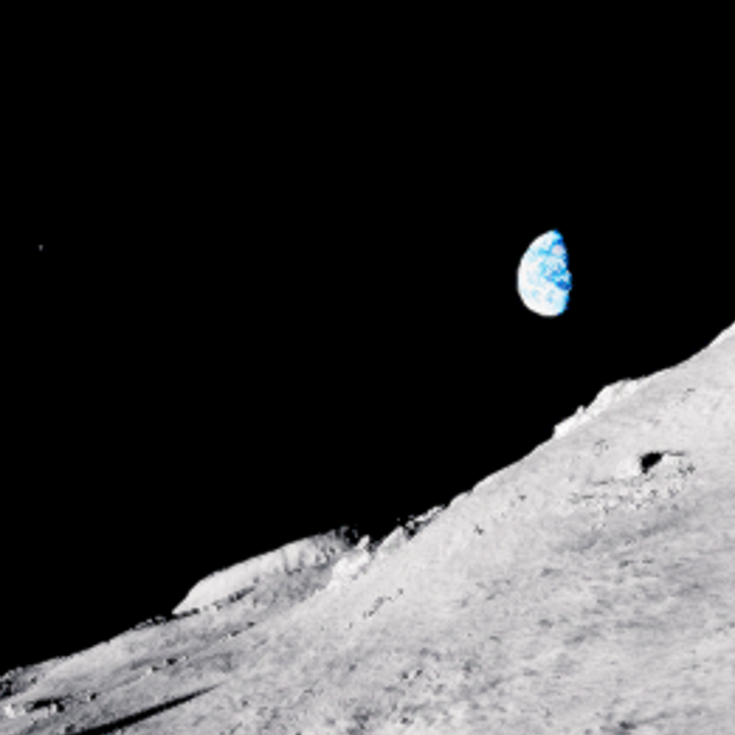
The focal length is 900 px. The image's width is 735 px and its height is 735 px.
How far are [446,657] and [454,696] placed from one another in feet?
23.9

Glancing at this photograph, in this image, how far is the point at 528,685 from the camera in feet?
87.5

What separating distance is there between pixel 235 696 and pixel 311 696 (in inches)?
736

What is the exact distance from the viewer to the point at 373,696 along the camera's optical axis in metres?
37.6

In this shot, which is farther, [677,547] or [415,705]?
[677,547]

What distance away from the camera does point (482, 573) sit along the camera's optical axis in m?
58.6

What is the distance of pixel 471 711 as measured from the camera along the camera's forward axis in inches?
1086

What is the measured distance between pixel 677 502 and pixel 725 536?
52.8 ft

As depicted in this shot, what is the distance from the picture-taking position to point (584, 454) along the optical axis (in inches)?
2655

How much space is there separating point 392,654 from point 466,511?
111ft

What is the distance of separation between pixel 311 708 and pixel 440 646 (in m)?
7.00

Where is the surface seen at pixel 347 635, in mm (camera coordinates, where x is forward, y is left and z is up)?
(64008, 1460, -20177)

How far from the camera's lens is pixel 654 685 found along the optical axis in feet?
58.0

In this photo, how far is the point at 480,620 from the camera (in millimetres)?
42778

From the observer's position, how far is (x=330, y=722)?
36.9 meters

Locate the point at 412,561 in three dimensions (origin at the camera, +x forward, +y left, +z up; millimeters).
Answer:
(74333, -3701, -16914)

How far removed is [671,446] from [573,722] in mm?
44098

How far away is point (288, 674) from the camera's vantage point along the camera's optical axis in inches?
2327

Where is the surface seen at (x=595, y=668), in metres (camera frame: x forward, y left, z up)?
(24.27, -6.30, -8.51)
